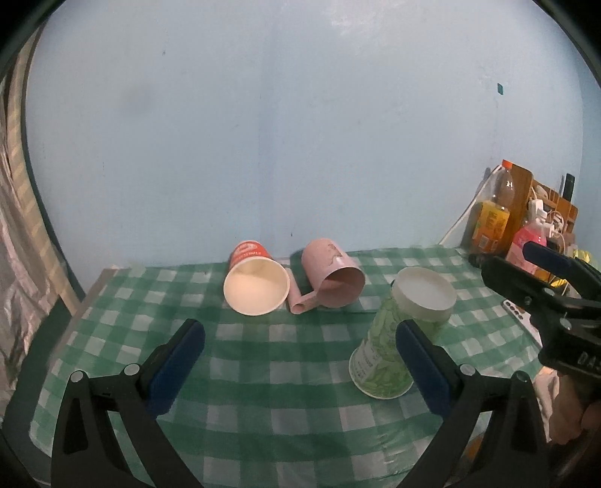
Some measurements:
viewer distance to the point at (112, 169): 289mm
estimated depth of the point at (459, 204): 467mm
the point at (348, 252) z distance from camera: 475mm
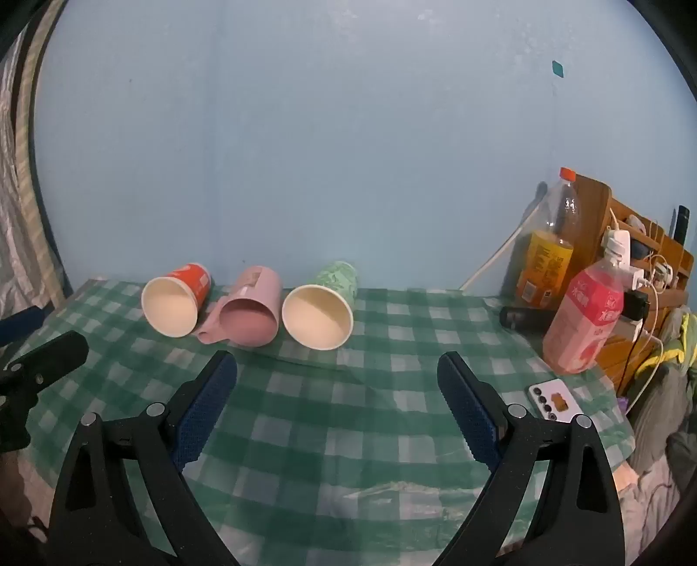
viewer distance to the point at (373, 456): 207mm
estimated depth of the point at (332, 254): 427mm
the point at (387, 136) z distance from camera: 337mm
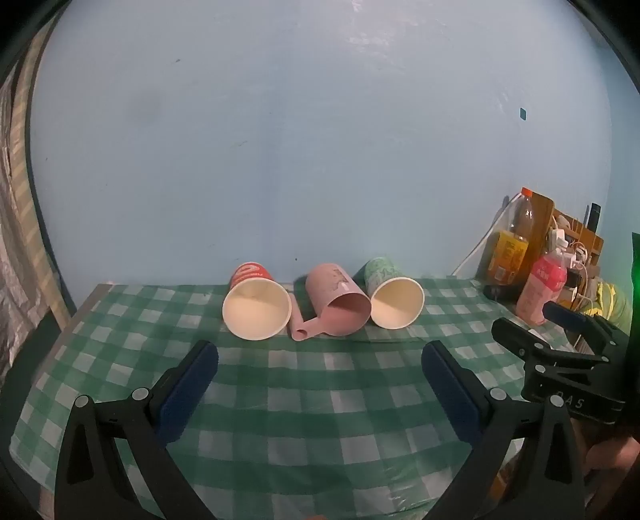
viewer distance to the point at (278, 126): 324mm
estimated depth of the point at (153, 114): 261mm
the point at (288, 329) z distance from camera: 342mm
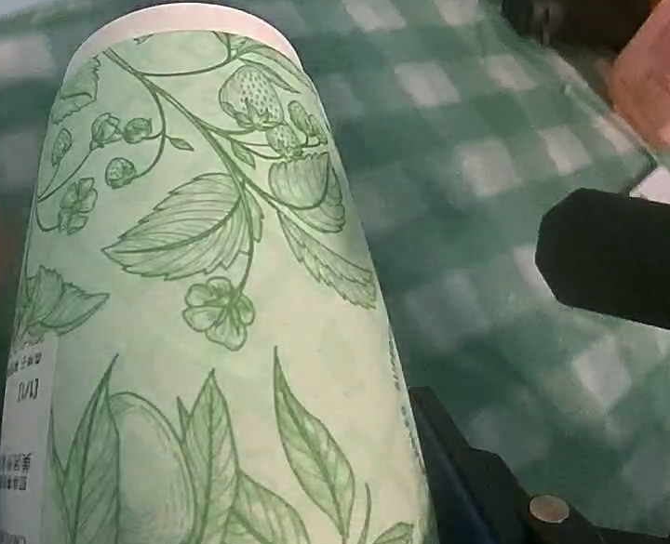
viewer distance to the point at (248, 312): 82mm
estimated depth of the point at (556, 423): 241mm
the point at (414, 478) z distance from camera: 87mm
